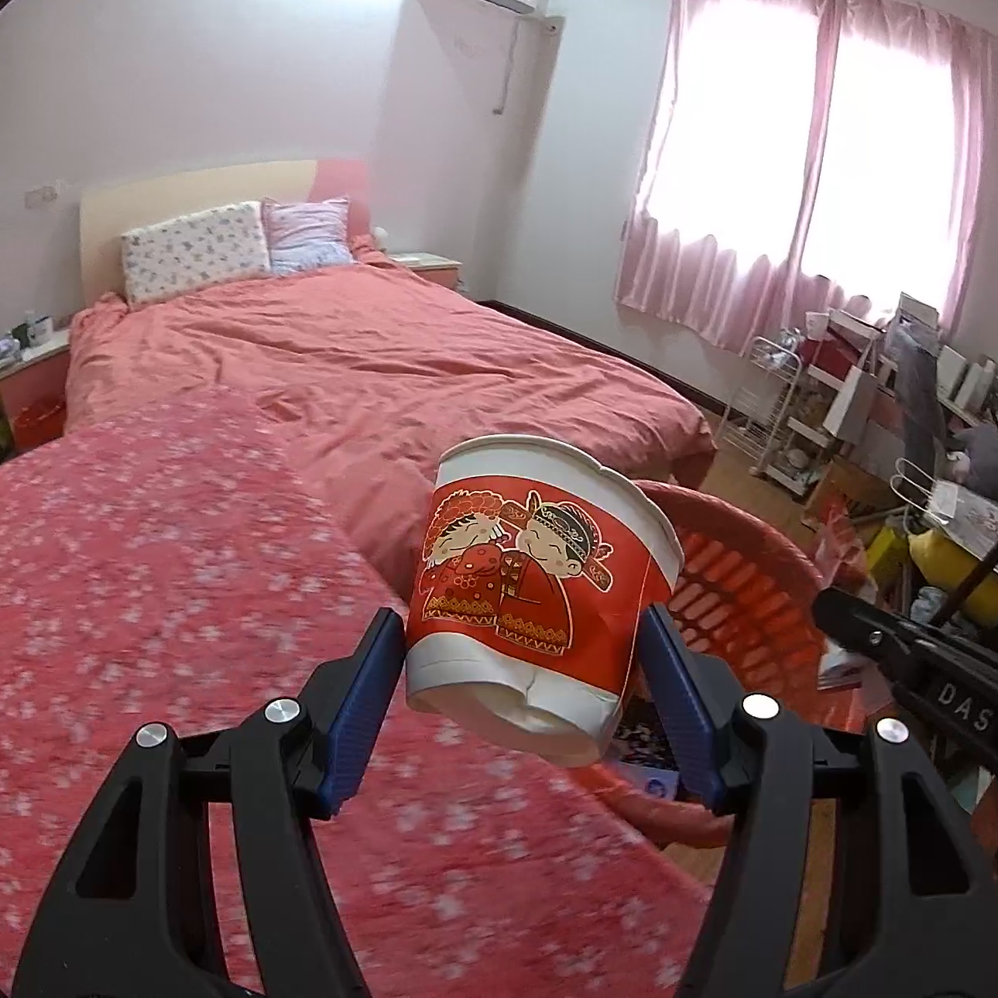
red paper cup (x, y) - 542,587
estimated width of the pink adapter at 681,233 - no pink adapter in this image
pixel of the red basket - 750,587
